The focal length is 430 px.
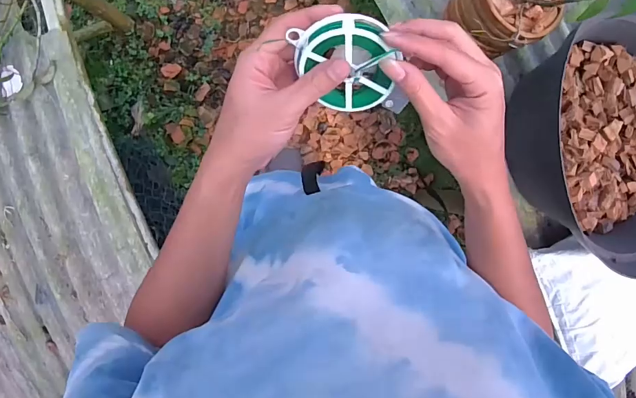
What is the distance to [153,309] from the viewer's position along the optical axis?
381 mm

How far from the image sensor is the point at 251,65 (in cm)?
32.0

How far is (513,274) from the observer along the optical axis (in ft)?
1.196

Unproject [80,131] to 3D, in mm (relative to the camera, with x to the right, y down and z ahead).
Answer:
(-512, -141, 808)

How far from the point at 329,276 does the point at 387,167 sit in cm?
115.4

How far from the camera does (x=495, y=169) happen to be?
326mm

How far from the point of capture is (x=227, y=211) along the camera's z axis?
1.215 ft

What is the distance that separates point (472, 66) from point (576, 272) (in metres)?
0.668

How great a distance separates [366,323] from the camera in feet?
0.846

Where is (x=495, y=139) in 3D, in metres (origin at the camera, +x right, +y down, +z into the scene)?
(0.140, -0.044, 0.310)

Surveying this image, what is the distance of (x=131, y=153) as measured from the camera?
4.161 feet

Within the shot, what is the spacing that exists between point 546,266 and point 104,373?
0.809 meters

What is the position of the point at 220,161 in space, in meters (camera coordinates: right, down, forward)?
(-0.080, -0.030, 0.342)

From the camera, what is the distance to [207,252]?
37.2cm

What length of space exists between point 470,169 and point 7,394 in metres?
1.252

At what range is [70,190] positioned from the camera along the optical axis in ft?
2.677
